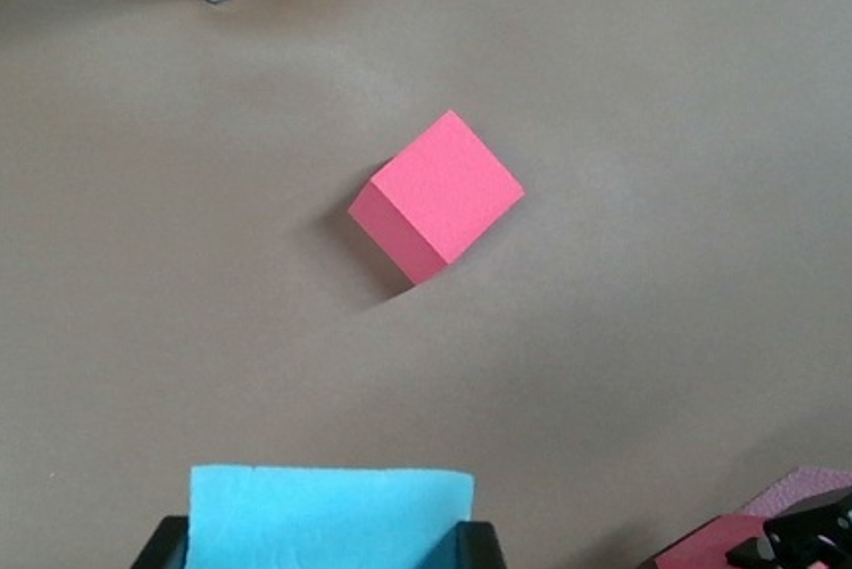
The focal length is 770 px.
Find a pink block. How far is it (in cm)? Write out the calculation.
Pixel: (444, 189)
Edges: (383, 246), (488, 150)
Span in pixels = √((488 - 383)² + (246 - 150)²) = 142 px
Actual span ≈ 7.8 cm
Distance = focal length · actual span / span in pixels = 770 · 7.8 / 142 = 42.3 cm
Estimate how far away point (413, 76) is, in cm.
46.5
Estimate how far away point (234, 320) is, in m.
0.42
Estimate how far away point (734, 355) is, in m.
0.49
